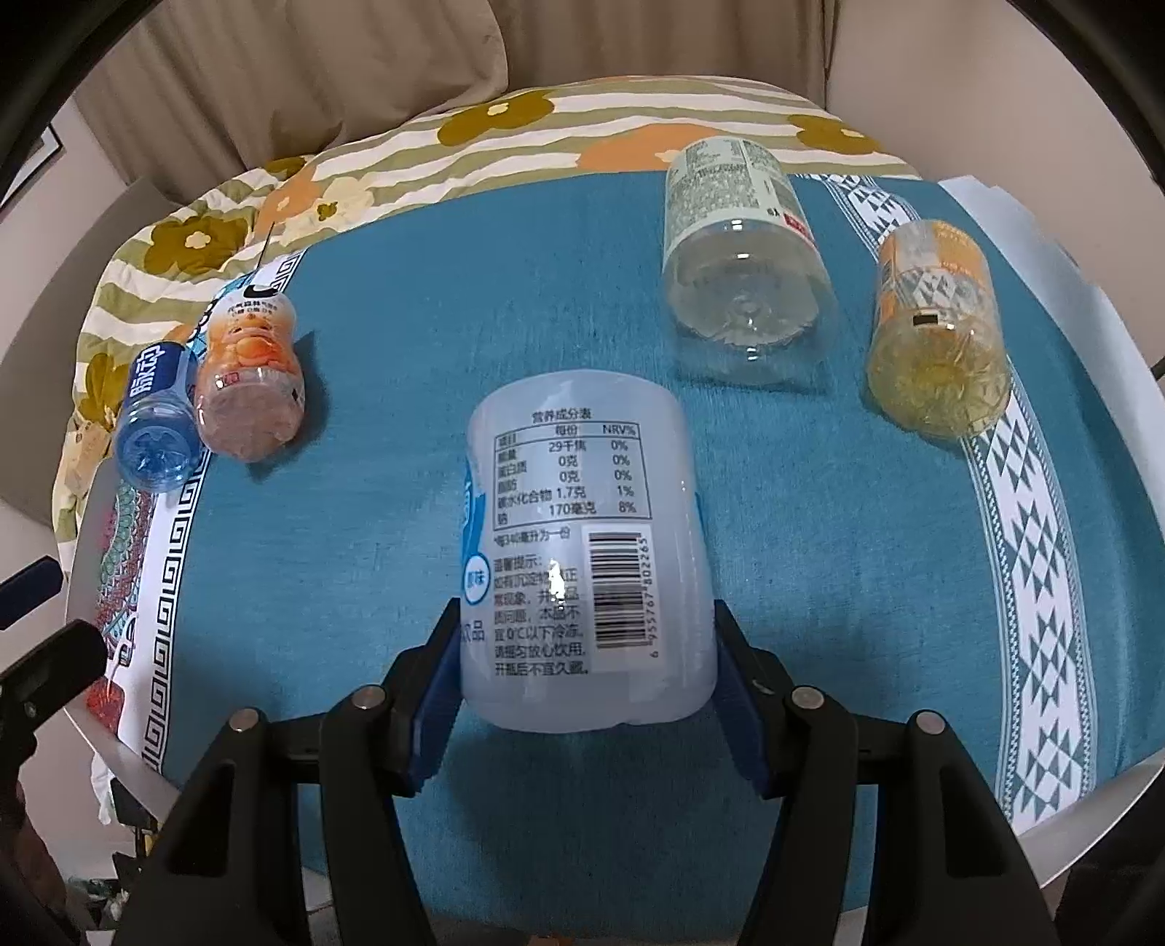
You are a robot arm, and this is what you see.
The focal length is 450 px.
Which lateral direction should the teal cloth near x=847, y=543 be displaced in so that it is horizontally centred in the frame, the camera remaining stationary? Answer: left
Pick the teal cloth near x=847, y=543 as your reference: is the frosted white cup to the left or to the right in the frame? Answer: left
width of the frosted white cup less than 12 cm? Return a boolean. Answer: true
